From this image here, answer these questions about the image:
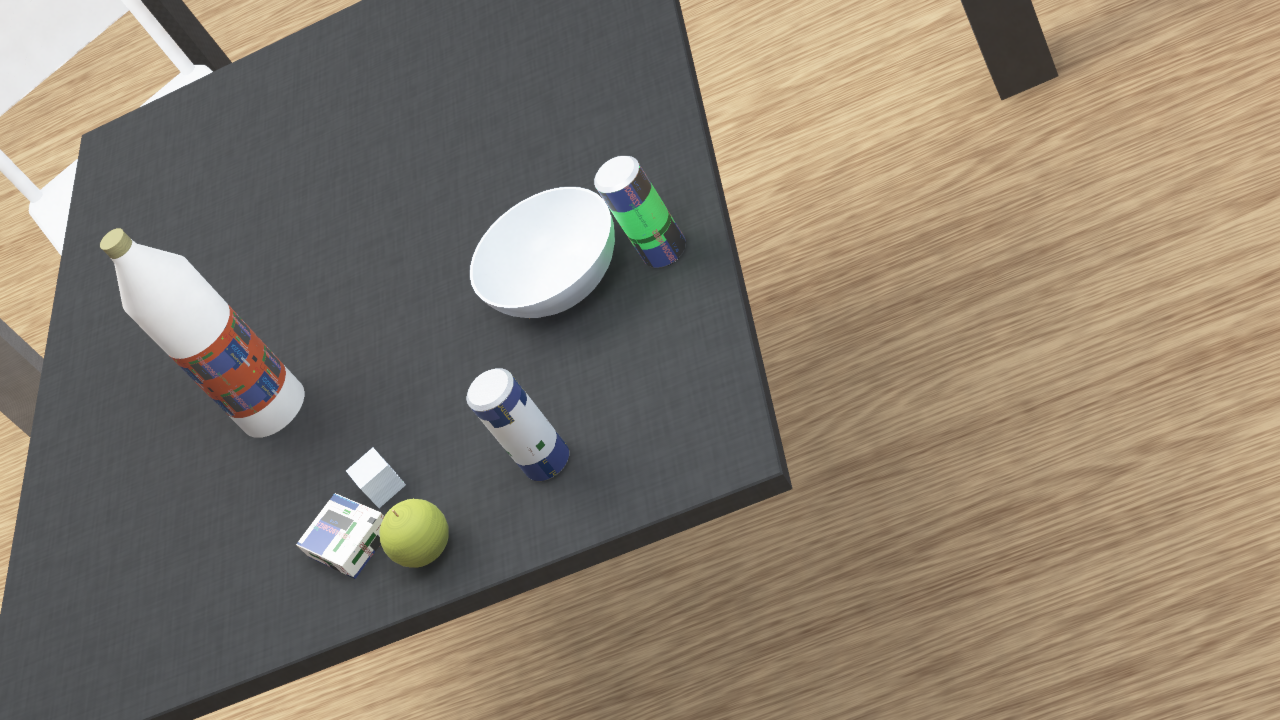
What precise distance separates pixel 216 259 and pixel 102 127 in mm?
499

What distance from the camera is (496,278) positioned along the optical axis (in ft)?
6.702

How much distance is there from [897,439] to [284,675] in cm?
118.3

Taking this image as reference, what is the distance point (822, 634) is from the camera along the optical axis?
2567 mm

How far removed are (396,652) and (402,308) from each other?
950 millimetres

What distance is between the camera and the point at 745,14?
3572 millimetres

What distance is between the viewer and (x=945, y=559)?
255.5 centimetres

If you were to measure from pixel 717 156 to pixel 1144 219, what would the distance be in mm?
863

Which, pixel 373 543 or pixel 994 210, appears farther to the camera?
pixel 994 210

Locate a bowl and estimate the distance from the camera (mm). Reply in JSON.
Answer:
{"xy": [544, 253], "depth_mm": 2066}

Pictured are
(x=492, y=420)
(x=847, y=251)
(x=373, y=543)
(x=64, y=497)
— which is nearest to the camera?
(x=492, y=420)

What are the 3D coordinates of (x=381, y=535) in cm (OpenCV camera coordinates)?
(-26.6, 18.1, 182.1)

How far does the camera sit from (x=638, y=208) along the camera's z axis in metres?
1.905

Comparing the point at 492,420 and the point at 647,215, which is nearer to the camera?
the point at 492,420

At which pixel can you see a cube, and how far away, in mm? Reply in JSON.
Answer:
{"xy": [375, 477], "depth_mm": 1909}

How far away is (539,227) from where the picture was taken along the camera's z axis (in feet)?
6.784

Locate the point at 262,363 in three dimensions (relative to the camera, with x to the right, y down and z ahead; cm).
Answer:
(-43.6, 0.4, 204.3)

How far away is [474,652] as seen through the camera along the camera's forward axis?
283.1cm

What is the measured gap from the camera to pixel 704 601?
269.6 cm
